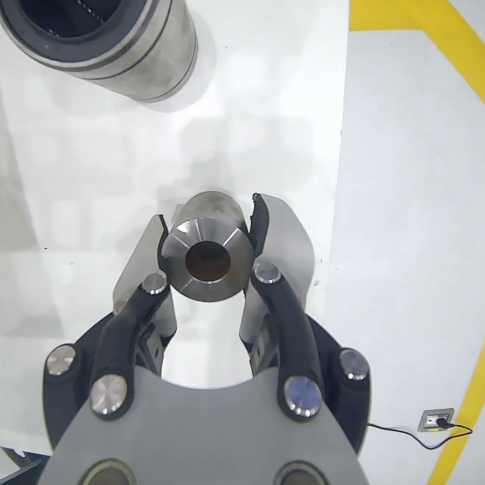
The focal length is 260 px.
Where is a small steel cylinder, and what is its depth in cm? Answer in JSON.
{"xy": [208, 261], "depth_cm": 10.1}
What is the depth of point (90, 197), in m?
0.155
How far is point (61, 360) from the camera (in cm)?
7.0
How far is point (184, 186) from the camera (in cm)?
14.6
